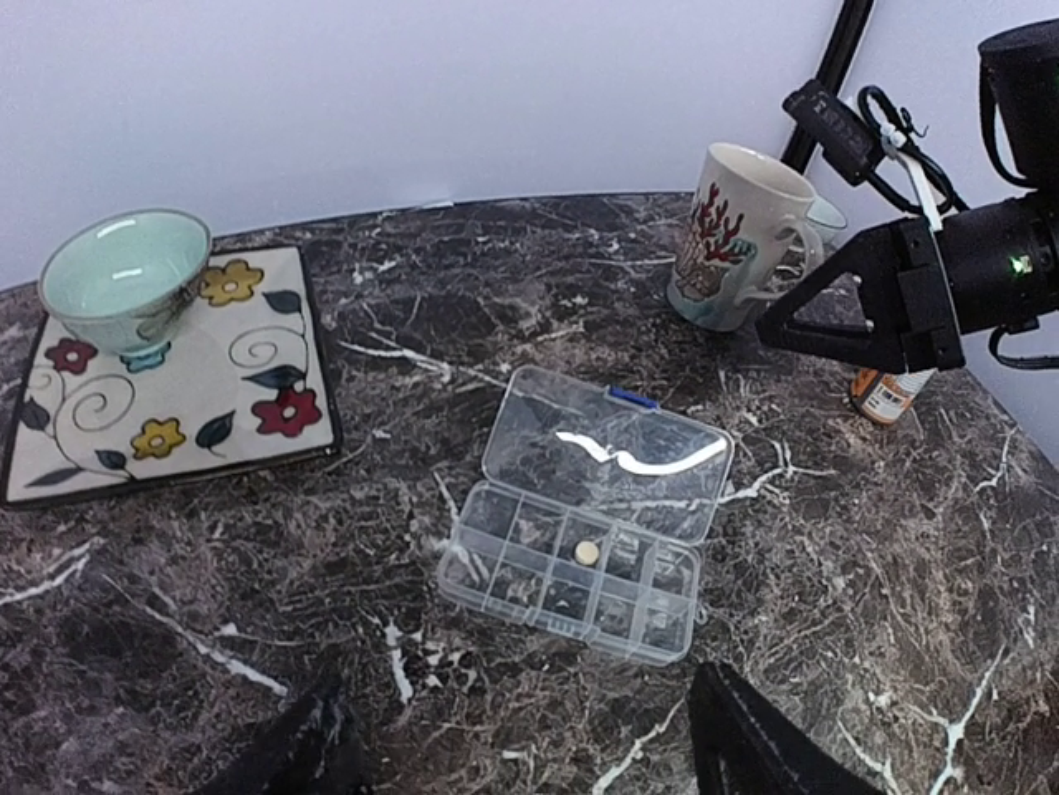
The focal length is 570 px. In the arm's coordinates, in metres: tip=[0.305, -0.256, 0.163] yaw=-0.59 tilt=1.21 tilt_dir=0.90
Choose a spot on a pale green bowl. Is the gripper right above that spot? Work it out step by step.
Pale green bowl: at (124, 279)
Going straight down, the gripper lands at: (450, 783)
Offset right in the image ≈ -0.249 m
Offset up in the image ≈ 0.255 m
Image right, in the arm's axes = (cos(yaw), sin(yaw)) = (cos(-0.59), sin(-0.59)) = (0.831, -0.556)
Image up, in the arm's axes = (-sin(yaw), cos(yaw)) = (0.556, 0.831)
Move = offset right × image right + offset up × image up = -0.249 × (0.831, -0.556) + 0.255 × (0.556, 0.831) = (-0.065, 0.350) m
Goal = tip + move = (0.305, -0.256) + (-0.065, 0.350) = (0.240, 0.094) m
Length of the move = √((-0.065)² + 0.350²) = 0.356 m
Lined up (within 0.02 m)? 0.356 ≥ 0.02, so no
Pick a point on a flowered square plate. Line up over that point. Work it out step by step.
Flowered square plate: at (174, 390)
Going straight down, the gripper lands at: (450, 783)
Offset right in the image ≈ -0.186 m
Offset up in the image ≈ 0.193 m
Image right, in the arm's axes = (cos(yaw), sin(yaw)) = (cos(-0.59), sin(-0.59)) = (0.831, -0.556)
Image up, in the arm's axes = (-sin(yaw), cos(yaw)) = (0.556, 0.831)
Move = offset right × image right + offset up × image up = -0.186 × (0.831, -0.556) + 0.193 × (0.556, 0.831) = (-0.047, 0.264) m
Goal = tip + move = (0.305, -0.256) + (-0.047, 0.264) = (0.258, 0.008) m
Length of the move = √((-0.047)² + 0.264²) = 0.268 m
Lined up before the move (within 0.02 m)? 0.268 ≥ 0.02, so no
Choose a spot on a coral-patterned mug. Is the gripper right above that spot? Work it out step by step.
Coral-patterned mug: at (740, 237)
Going straight down, the gripper lands at: (450, 783)
Offset right in the image ≈ 0.179 m
Offset up in the image ≈ 0.330 m
Image right, in the arm's axes = (cos(yaw), sin(yaw)) = (cos(-0.59), sin(-0.59)) = (0.831, -0.556)
Image up, in the arm's axes = (-sin(yaw), cos(yaw)) = (0.556, 0.831)
Move = offset right × image right + offset up × image up = 0.179 × (0.831, -0.556) + 0.330 × (0.556, 0.831) = (0.332, 0.175) m
Goal = tip + move = (0.305, -0.256) + (0.332, 0.175) = (0.637, -0.081) m
Length of the move = √(0.332² + 0.175²) = 0.375 m
Lined up (within 0.02 m)? 0.375 ≥ 0.02, so no
